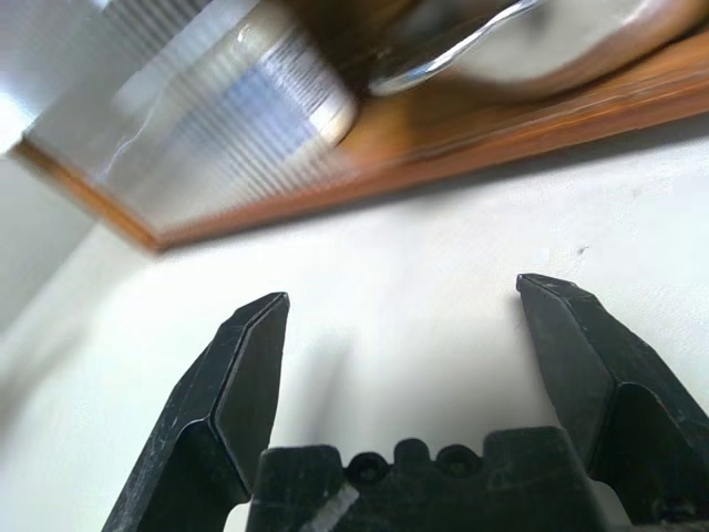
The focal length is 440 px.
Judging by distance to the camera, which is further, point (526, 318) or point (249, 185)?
point (249, 185)

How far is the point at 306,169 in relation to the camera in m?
0.220

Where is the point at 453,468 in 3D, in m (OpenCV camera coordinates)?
(0.015, 0.030, 0.062)

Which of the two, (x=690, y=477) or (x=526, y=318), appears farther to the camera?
(x=526, y=318)

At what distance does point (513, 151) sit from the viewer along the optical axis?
0.151 meters

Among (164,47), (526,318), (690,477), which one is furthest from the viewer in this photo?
(164,47)

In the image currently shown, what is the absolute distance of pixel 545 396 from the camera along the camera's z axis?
104 millimetres

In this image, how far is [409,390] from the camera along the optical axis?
0.127 meters

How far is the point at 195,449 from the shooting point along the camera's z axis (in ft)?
0.219

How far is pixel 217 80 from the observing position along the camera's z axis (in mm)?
193

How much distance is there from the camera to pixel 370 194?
0.215m

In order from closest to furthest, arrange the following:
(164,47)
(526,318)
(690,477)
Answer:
(690,477), (526,318), (164,47)

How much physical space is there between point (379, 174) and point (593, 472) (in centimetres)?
14.0

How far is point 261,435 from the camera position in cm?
8.4

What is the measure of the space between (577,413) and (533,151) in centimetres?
9.8

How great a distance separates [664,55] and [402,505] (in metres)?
0.141

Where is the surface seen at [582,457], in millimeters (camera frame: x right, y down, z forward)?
(41, 34, 76)

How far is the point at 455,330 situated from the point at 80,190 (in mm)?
316

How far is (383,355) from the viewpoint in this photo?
0.141 metres

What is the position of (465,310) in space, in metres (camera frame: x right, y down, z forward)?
(0.035, 0.015, 0.134)

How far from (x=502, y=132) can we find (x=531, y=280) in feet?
0.220

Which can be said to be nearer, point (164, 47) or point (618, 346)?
point (618, 346)

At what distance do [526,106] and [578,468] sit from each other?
4.84 inches
